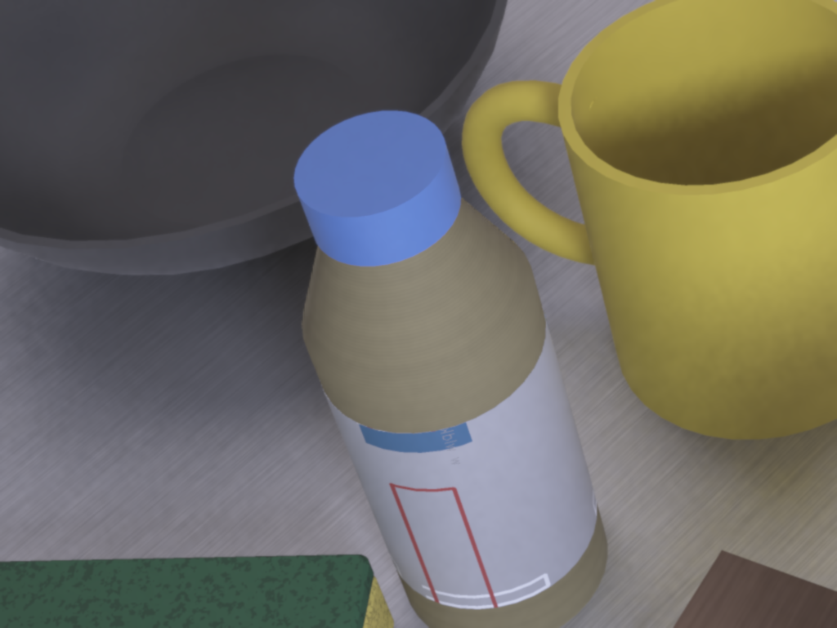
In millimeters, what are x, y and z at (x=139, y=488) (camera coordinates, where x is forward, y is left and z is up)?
(516, 72, -45)

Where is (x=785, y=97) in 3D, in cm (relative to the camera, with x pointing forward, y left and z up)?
(48.8, -8.9, 5.2)

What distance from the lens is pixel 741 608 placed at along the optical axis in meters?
0.425

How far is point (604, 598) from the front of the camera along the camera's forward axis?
1.501 feet

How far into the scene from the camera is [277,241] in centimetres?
52.3

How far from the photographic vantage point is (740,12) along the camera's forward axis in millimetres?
474

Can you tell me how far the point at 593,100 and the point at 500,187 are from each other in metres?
0.043

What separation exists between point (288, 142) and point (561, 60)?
84 millimetres

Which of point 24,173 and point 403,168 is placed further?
point 24,173

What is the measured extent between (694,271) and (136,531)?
159 mm

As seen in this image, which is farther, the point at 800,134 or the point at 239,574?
the point at 800,134

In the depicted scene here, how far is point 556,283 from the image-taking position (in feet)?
1.744

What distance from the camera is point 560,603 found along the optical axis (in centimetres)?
45.0

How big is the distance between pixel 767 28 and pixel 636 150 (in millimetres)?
44

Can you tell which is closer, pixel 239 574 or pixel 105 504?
pixel 239 574

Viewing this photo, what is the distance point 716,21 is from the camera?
18.76 inches

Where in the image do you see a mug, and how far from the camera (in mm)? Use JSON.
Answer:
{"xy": [697, 255], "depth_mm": 438}

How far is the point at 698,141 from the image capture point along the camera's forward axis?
1.648 ft
